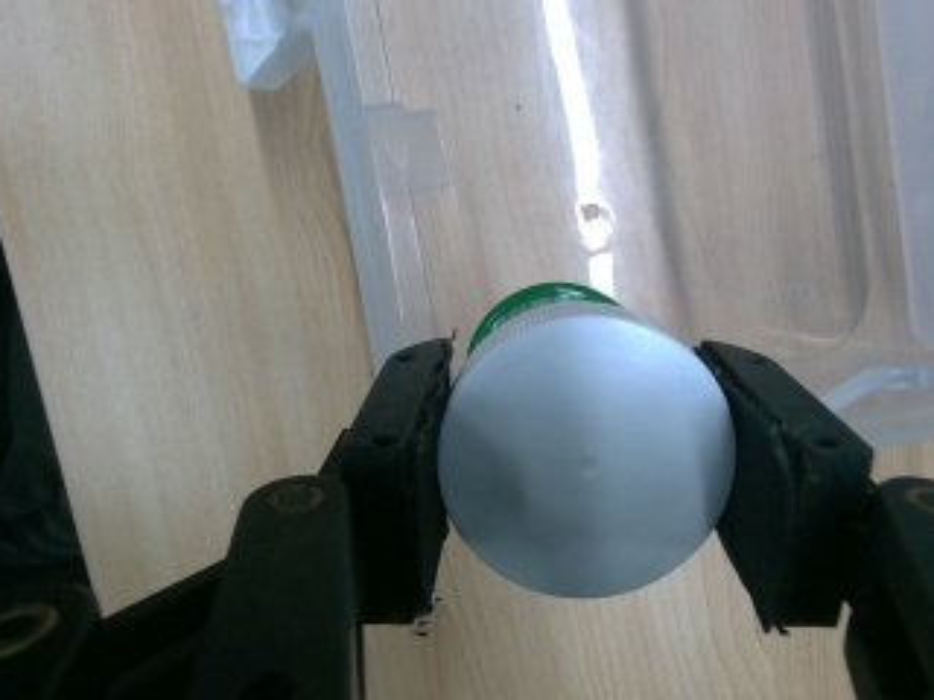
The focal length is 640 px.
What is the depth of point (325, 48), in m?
0.234
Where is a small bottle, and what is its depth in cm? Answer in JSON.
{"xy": [585, 447], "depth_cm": 8.4}
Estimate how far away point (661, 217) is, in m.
0.246
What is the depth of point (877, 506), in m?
0.069
